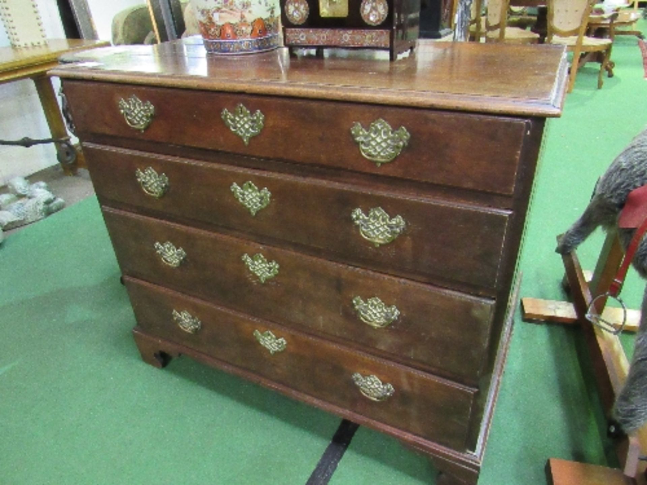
the wooden chest top @ x=350, y=76 longest dimension (m)	0.98
the top drawer @ x=314, y=132 longest dimension (m)	0.81
the second drawer @ x=313, y=216 longest dimension (m)	0.82
the third drawer @ x=310, y=295 longest dimension (m)	0.83
the metal ring @ x=601, y=320 width (real) (m)	0.10
width of the wooden plank @ x=571, y=315 in scene (m)	0.06
